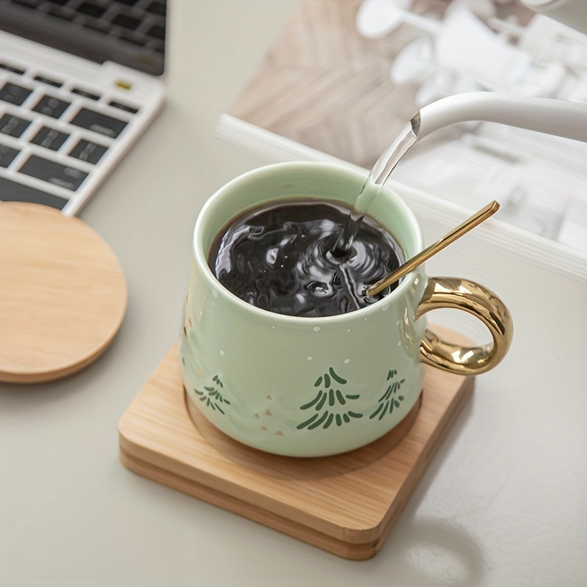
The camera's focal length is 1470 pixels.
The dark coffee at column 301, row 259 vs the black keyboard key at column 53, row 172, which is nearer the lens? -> The dark coffee.
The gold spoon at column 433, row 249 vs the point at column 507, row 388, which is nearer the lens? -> The gold spoon at column 433, row 249.
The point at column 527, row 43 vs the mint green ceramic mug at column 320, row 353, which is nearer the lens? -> The mint green ceramic mug at column 320, row 353.
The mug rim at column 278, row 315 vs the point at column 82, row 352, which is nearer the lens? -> The mug rim at column 278, row 315.
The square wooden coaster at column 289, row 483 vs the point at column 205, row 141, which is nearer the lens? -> The square wooden coaster at column 289, row 483.
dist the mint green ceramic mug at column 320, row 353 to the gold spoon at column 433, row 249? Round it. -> Roughly 5 centimeters.
